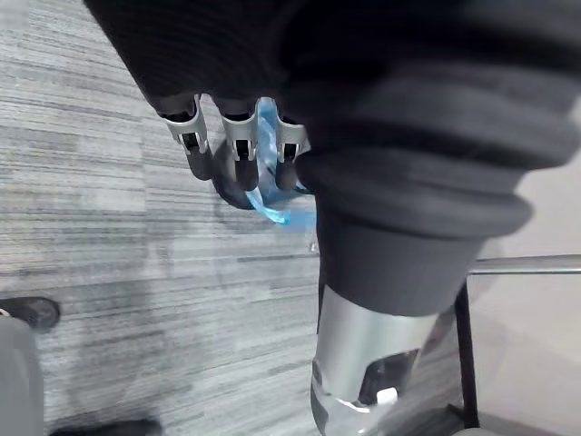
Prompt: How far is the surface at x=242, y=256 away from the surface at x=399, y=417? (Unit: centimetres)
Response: roughly 72.7 centimetres

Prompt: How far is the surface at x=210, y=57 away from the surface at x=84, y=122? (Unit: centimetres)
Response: roughly 59.1 centimetres

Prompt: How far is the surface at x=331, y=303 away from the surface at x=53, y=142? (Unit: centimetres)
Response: roughly 60.7 centimetres

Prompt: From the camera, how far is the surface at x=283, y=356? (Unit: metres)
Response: roughly 0.673 metres

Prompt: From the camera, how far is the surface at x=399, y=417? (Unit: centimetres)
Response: roughly 86.0 centimetres

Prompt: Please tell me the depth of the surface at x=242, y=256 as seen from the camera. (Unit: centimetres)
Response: roughly 63.9 centimetres

